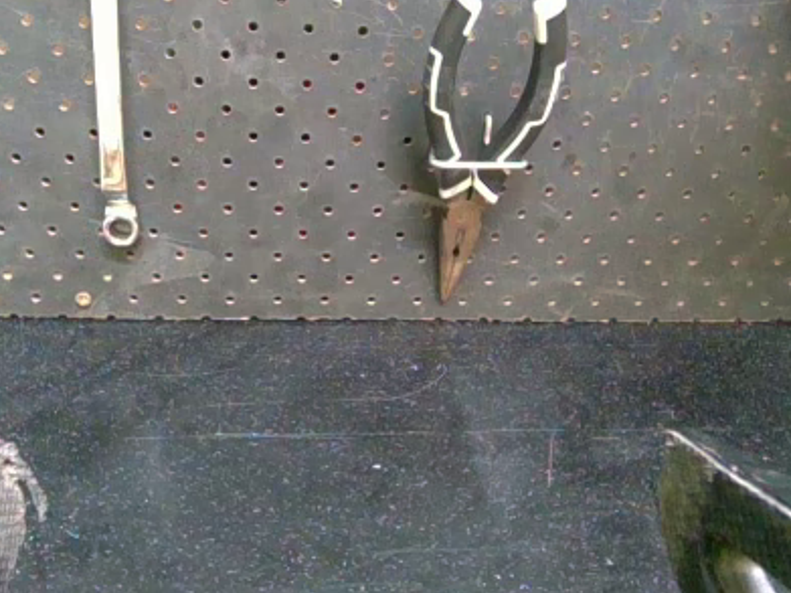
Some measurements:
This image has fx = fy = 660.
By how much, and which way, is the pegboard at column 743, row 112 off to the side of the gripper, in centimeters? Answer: 19.9 cm to the right
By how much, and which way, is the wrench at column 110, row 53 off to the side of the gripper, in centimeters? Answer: 11.1 cm to the left
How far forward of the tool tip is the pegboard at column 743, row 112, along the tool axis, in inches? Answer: 10.7 in
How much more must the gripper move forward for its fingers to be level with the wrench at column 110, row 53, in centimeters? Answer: 22.3 cm
